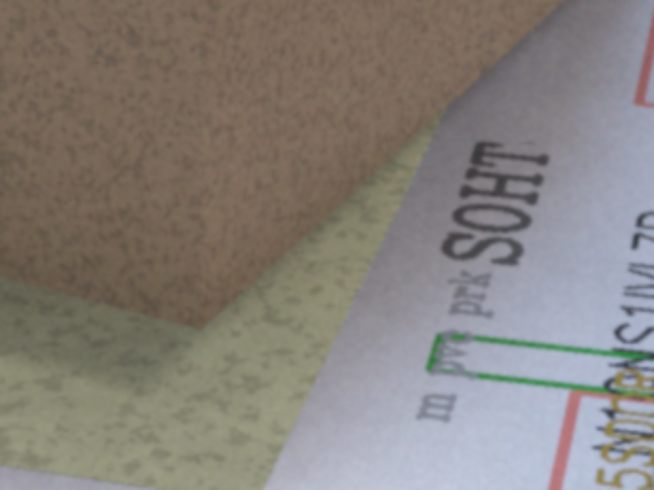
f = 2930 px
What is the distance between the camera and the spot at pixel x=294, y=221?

35.9 in

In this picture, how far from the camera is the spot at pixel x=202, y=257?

33.7 in

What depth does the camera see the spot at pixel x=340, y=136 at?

36.7 in

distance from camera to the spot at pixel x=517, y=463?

31.7 in

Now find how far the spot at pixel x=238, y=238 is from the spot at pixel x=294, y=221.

1.6 in

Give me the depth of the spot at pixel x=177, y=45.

32.7 in

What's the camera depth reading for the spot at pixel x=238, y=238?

34.5 in

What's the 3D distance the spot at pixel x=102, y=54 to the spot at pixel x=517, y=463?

6.6 in

